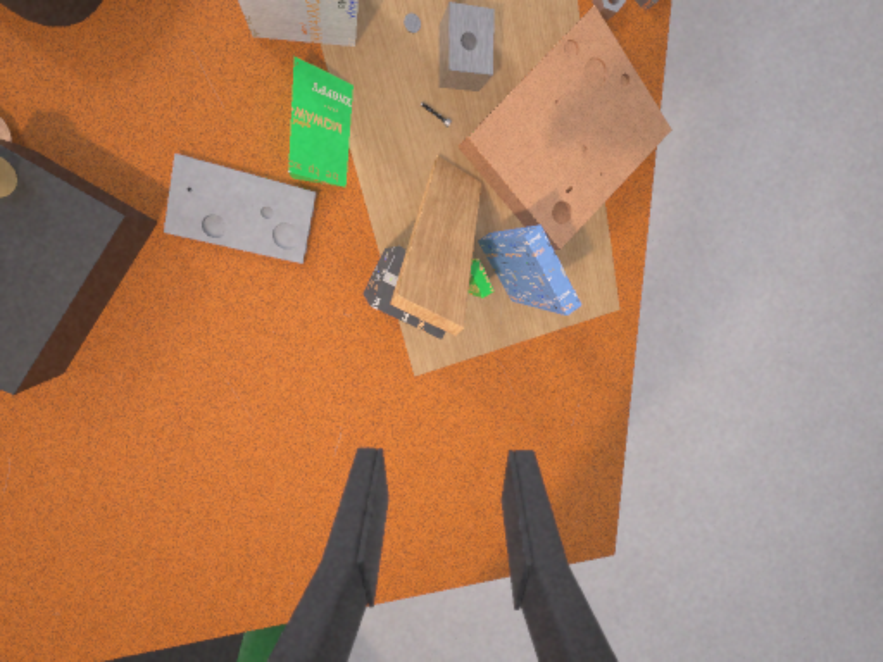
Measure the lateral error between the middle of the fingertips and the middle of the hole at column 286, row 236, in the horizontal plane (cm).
11.8
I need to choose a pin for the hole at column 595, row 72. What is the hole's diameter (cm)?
3.1
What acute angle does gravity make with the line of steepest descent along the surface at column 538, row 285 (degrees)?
0
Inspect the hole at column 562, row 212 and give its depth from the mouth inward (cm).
1.1
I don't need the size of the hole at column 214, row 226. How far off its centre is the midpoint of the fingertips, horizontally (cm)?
18.1
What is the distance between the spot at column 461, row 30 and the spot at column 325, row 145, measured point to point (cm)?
18.7
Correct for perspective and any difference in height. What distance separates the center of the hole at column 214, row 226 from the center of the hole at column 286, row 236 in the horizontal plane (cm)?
7.2
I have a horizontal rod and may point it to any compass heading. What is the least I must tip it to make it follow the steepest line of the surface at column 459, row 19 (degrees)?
0
